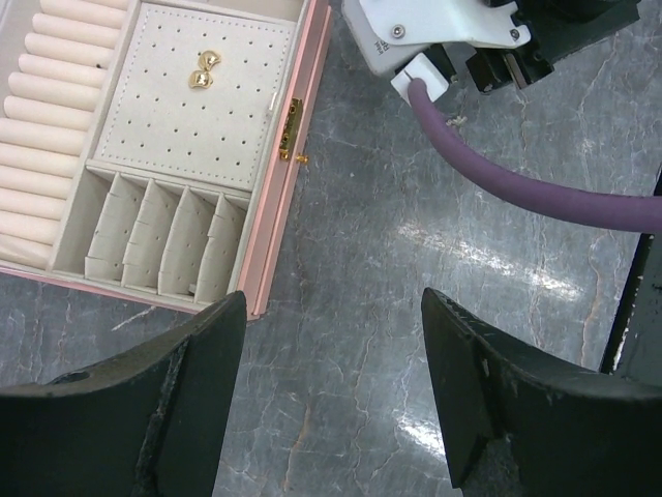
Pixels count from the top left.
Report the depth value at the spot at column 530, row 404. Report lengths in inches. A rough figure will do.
Approx. 3 inches.
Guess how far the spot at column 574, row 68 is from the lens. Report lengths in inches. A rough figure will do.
Approx. 13 inches.
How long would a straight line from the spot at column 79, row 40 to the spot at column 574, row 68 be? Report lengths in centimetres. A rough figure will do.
Approx. 36 centimetres.
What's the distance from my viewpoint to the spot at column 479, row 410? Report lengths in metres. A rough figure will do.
Approx. 0.09 metres.
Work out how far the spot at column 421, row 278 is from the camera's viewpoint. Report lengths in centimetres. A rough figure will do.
Approx. 30 centimetres.
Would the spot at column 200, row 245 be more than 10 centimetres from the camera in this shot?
Yep.
